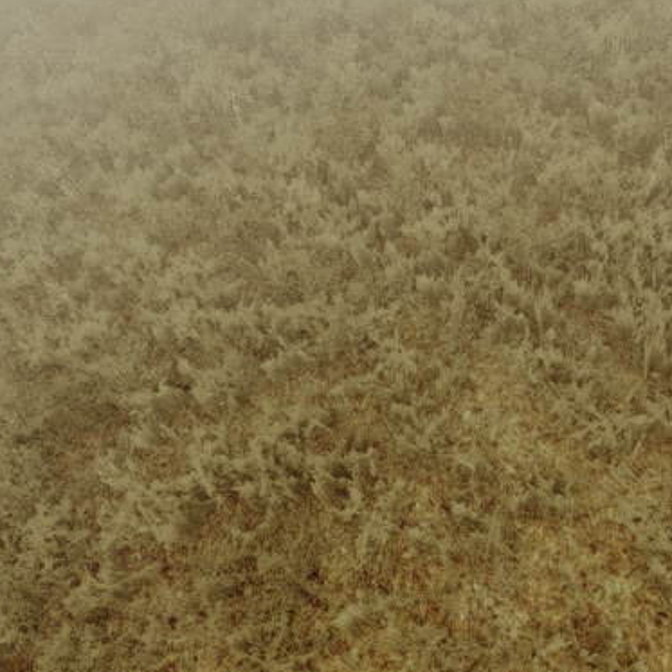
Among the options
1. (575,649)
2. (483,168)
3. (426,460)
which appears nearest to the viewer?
(575,649)

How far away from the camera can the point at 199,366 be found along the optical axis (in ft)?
16.9

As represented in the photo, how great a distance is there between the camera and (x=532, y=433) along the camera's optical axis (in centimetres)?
404

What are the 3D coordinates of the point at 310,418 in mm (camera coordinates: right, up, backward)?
(-155, -604, -4328)

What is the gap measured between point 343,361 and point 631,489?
2.38 metres

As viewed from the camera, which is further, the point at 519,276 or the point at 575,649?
the point at 519,276

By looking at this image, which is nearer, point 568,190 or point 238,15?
point 568,190

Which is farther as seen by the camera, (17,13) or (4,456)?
(17,13)

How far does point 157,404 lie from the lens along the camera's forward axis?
476cm

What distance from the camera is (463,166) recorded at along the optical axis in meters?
5.80

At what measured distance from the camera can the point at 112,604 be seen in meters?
4.02

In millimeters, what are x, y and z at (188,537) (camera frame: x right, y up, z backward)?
(-973, -1375, -4161)

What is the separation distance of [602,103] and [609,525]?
454 cm

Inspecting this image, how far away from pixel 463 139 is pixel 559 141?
118 centimetres

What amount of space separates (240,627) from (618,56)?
6.21 metres

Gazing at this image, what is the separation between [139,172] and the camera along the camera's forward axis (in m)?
6.18

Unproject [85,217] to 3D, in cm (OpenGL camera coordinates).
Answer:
(-266, 131, -670)

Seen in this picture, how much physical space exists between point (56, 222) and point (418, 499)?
477 cm

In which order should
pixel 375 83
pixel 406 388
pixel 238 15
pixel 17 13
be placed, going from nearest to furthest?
pixel 406 388 < pixel 375 83 < pixel 238 15 < pixel 17 13

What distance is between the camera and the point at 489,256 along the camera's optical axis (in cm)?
459

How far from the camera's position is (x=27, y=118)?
7.49m

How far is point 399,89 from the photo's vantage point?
633 cm

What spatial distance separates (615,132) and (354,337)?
11.9 ft
